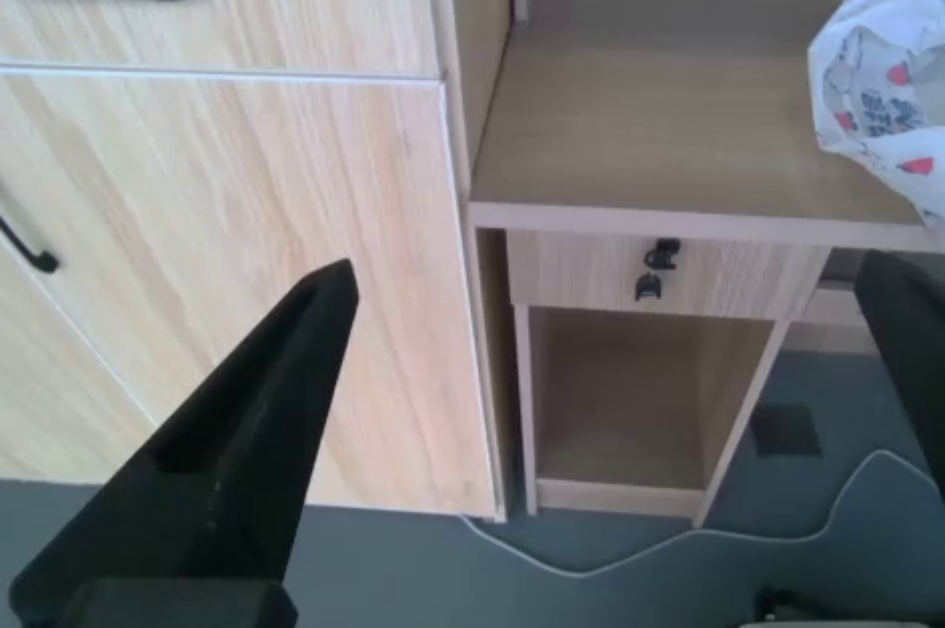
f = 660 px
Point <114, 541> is 305 mm above the work surface.
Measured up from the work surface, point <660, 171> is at 0 mm.
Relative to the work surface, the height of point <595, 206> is 0 mm.
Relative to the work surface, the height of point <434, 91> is 102 mm.
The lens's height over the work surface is 381 mm.
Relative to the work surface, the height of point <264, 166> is 29 mm.
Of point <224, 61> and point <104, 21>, point <104, 21> is higher.
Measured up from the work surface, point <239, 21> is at 150 mm.
